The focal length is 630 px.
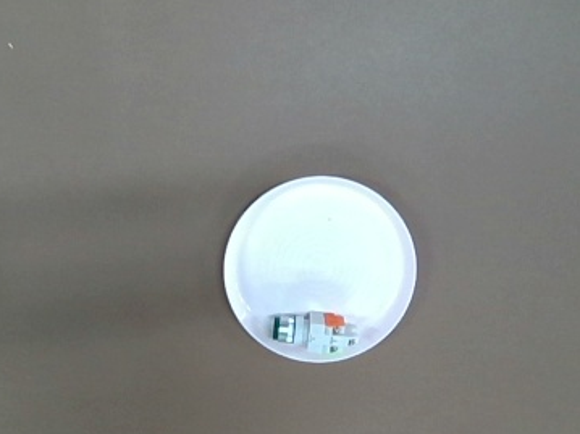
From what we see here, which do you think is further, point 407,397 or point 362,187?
point 407,397

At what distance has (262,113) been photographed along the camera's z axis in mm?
592

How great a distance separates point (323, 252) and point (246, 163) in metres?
0.11

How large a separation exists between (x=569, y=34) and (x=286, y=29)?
10.23 inches

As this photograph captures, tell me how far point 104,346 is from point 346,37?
0.38 meters

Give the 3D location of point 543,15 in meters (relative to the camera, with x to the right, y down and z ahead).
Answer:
(0.231, -0.184, 0.581)

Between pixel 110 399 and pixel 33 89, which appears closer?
pixel 33 89

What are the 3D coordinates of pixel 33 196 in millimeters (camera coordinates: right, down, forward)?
(-249, -20, 601)

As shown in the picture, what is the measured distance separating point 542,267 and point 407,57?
24.5 centimetres

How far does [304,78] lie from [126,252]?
240 millimetres

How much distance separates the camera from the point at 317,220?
60.7cm

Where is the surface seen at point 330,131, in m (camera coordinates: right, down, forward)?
(0.038, -0.080, 0.596)

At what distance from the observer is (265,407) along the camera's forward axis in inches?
25.23

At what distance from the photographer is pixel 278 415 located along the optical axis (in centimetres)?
64.2

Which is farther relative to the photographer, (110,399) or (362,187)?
(110,399)

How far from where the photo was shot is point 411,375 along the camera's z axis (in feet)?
2.09

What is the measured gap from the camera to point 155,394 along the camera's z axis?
636 millimetres

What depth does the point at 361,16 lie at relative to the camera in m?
0.58

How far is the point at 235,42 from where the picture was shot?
581 mm

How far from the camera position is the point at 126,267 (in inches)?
24.18

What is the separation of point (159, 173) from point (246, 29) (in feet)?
0.51
